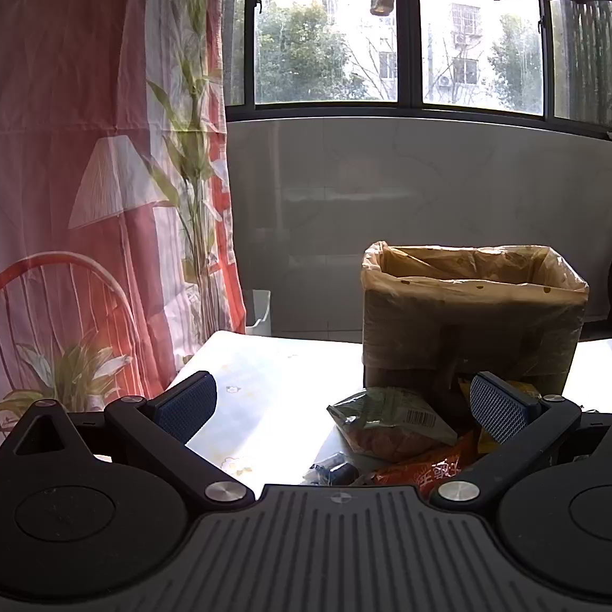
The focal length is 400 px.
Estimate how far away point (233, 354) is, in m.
0.76
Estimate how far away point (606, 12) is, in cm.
154.3
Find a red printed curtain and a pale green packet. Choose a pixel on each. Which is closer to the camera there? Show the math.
Red printed curtain: pixel (58, 162), depth ≈ 38.4 cm
Pale green packet: pixel (392, 418), depth ≈ 43.2 cm
Comparison: 38.4 < 43.2
Closer to the camera: red printed curtain
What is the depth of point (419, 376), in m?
0.52
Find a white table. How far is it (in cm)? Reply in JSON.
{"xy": [254, 389], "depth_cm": 64.3}
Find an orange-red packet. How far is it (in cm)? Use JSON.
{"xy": [429, 469], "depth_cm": 37.1}
